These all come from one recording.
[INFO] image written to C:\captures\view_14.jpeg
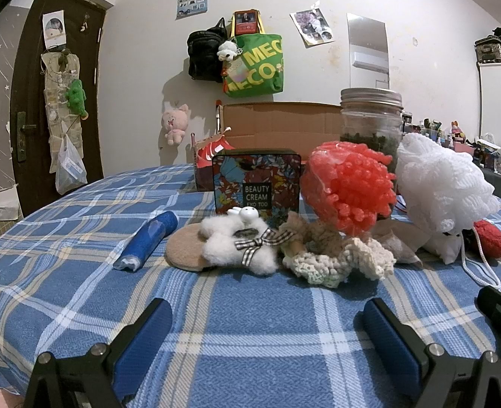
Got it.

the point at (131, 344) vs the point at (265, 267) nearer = The point at (131, 344)
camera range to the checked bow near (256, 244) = 141 millimetres
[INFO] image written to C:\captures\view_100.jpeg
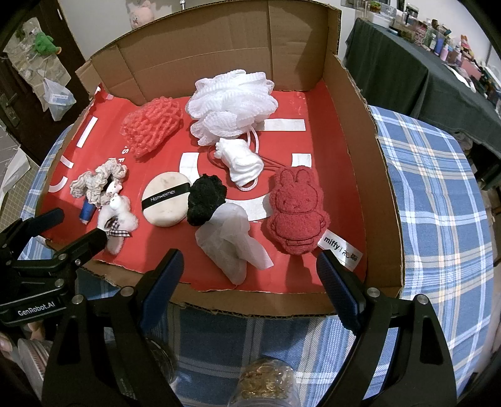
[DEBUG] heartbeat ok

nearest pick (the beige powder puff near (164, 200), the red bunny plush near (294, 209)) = The red bunny plush
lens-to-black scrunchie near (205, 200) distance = 145 millimetres
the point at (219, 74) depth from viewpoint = 225 millimetres
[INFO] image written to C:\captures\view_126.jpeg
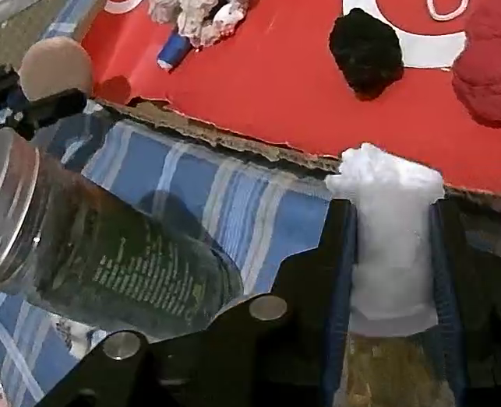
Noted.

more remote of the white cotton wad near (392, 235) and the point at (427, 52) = The point at (427, 52)
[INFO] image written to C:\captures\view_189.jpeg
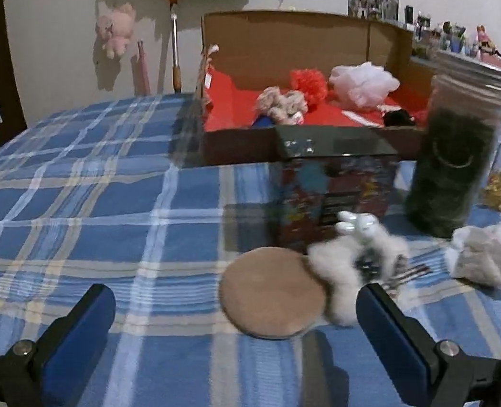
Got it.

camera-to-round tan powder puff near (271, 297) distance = 139 millimetres
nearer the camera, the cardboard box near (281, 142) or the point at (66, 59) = The cardboard box near (281, 142)
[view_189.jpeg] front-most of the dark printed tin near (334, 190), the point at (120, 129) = The dark printed tin near (334, 190)
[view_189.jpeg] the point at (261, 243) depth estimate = 181 millimetres
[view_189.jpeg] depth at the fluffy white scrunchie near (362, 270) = 142 millimetres
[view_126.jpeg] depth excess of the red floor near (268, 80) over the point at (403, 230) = 160 millimetres
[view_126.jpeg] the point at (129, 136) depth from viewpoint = 339 millimetres
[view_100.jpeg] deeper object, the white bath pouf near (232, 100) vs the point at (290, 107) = The point at (290, 107)
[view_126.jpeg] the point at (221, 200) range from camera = 257 millimetres
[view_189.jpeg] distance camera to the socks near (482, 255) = 146 millimetres
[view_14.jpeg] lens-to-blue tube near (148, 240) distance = 160 millimetres
